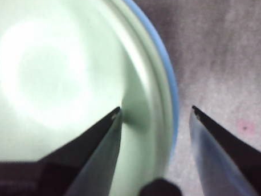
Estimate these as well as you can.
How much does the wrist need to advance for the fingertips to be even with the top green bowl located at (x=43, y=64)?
around 1.3 centimeters
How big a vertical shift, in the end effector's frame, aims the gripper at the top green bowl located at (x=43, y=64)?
up by 2.2 centimeters
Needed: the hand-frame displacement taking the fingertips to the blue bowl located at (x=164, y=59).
right by 0.3 centimeters; up by 3.4 centimeters; back by 1.2 centimeters
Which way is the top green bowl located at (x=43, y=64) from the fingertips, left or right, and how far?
left by 6.0 centimeters
